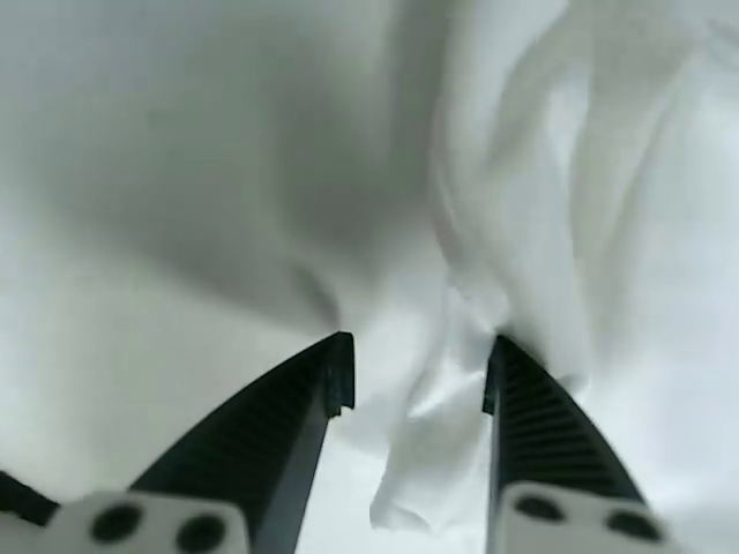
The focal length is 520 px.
Q1. Do you think the spot at (136, 283) or the spot at (694, 118) is closer to the camera?
A1. the spot at (694, 118)

Q2. Please report the distance between the lens and the spot at (550, 219).
A2. 0.11 meters

Q3. Can you measure the spot at (694, 118) to the spot at (453, 38)?
A3. 0.05 meters

Q4. What's the camera's distance to the spot at (131, 136)?
A4. 0.11 meters

Q5. So how far away from us is the spot at (59, 39) in this picture?
A5. 0.10 meters

Q6. Report the depth value at the spot at (453, 38).
A6. 0.10 meters

Q7. How far does the camera sit from the spot at (159, 115)?
A7. 0.10 meters

